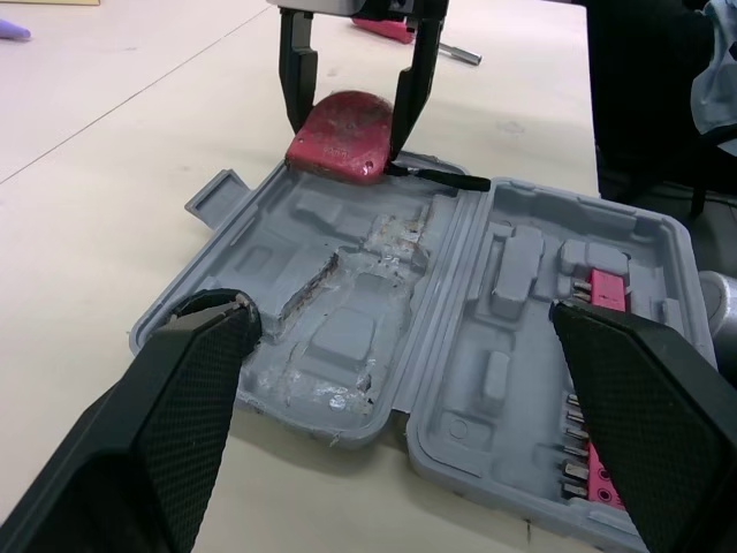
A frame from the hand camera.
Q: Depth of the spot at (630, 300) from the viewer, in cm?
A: 23.1 cm
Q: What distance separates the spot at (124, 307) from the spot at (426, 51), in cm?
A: 21.0 cm
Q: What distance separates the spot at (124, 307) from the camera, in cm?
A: 23.6 cm
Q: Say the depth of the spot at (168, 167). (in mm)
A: 324 mm
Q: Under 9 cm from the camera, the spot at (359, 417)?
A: No
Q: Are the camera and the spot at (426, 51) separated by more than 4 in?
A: Yes
